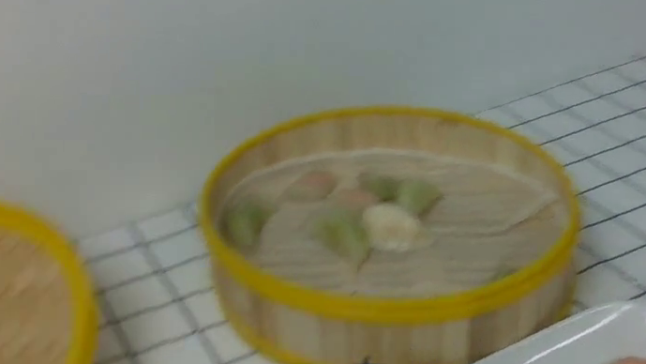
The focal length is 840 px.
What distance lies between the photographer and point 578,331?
1.676 ft

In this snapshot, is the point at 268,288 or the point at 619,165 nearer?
the point at 268,288

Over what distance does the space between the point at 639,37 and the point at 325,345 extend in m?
0.563

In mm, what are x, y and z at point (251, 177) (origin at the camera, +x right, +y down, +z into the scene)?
(-51, -3, 603)

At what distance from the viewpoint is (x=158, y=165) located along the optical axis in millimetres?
652

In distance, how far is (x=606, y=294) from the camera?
0.578m

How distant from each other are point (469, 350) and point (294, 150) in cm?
21.2

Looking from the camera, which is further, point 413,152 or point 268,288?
point 413,152

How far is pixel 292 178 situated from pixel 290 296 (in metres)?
0.155

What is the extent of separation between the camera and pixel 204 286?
1.889 ft

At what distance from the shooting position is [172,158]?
655mm

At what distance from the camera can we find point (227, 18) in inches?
24.65

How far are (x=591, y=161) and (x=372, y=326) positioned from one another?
349 mm

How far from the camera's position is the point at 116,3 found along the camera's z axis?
0.575 meters

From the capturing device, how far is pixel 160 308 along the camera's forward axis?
0.557 meters

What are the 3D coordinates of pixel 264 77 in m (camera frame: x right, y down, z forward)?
(-0.046, -0.082, 0.667)

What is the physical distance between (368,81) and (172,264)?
241mm

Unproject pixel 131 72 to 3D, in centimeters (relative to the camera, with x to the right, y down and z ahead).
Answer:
(-13.6, -7.7, 60.5)

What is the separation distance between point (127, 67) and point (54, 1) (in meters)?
0.069

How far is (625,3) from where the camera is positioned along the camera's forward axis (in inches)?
33.15
